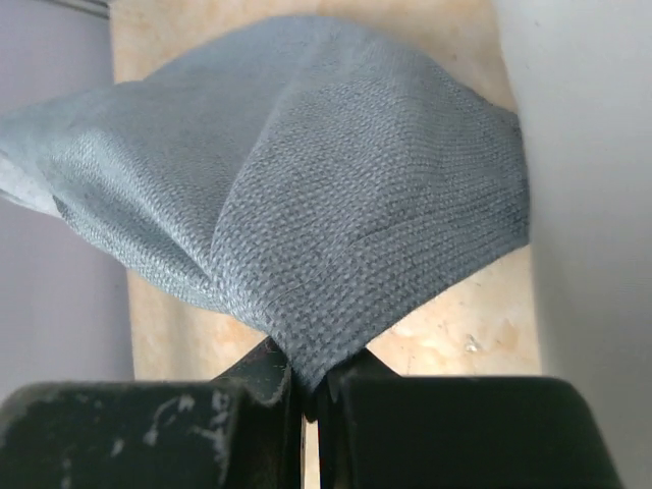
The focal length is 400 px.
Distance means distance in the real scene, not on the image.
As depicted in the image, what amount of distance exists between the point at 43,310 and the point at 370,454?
2.738ft

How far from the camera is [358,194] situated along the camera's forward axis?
125mm

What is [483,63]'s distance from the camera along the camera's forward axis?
246mm

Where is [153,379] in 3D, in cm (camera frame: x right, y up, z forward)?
(-29.5, -22.5, 67.9)

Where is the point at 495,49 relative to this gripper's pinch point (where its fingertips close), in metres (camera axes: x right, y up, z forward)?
(0.107, 0.141, 0.091)

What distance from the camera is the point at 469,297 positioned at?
268 mm

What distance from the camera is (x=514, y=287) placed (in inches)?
9.68

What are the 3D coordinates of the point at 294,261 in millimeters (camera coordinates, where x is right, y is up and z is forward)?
(-8, -4, 107)

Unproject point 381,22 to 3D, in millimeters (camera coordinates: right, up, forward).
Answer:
(41, 167, 294)

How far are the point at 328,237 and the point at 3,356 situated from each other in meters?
0.788

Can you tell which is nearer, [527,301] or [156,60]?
[527,301]

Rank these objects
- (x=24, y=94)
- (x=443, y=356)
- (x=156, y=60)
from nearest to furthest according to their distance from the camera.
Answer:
(x=443, y=356) → (x=156, y=60) → (x=24, y=94)

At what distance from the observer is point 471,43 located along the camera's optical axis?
0.250 m

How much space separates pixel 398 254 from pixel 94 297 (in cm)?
78.9

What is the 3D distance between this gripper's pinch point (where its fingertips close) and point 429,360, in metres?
0.177

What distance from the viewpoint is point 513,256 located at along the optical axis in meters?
0.245

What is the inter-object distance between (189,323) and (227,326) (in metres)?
0.101

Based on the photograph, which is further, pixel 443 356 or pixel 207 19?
pixel 207 19

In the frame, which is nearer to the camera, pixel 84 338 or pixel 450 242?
pixel 450 242

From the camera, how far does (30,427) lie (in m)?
0.031

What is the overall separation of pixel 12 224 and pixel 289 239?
743mm

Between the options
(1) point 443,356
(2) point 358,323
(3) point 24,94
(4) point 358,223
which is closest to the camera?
(2) point 358,323

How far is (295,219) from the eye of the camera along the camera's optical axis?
118mm

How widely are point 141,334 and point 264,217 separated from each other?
67.5 centimetres

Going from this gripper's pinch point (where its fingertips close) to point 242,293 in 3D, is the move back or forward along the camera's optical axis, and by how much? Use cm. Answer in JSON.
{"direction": "back", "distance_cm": 4.4}

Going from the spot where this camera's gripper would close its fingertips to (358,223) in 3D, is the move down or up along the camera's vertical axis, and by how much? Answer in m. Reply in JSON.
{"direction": "up", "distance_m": 0.027}

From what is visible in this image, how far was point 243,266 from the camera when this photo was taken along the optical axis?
0.355ft
